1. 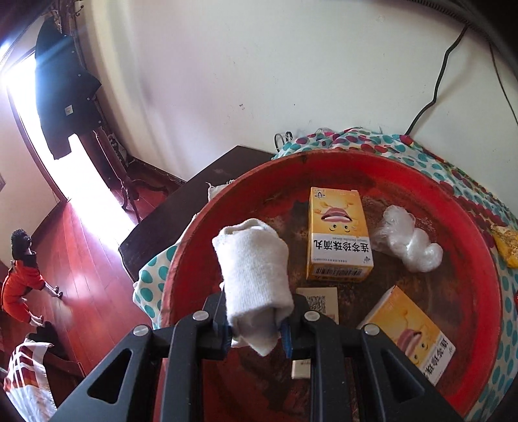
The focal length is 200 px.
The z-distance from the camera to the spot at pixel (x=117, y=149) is 1555mm.
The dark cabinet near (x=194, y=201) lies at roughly 469mm from the camera.
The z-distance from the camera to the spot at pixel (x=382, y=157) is 200mm.
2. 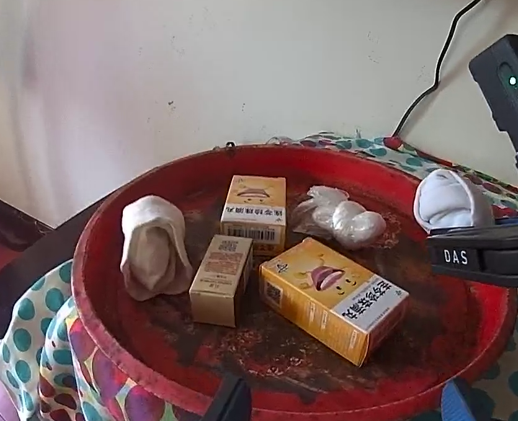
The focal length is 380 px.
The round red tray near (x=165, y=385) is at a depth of 156mm.
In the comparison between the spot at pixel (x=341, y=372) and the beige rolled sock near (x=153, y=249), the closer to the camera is the spot at pixel (x=341, y=372).
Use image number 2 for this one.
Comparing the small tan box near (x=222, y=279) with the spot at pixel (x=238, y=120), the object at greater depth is the spot at pixel (x=238, y=120).
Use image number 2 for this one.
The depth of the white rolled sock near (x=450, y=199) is 227mm.
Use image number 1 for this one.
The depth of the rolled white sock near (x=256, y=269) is 86mm.
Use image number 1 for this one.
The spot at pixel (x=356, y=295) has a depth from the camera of 144mm.
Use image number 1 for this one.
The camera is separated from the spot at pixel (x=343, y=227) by 153mm.
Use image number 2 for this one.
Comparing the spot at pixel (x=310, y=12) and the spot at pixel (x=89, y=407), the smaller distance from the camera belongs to the spot at pixel (x=89, y=407).
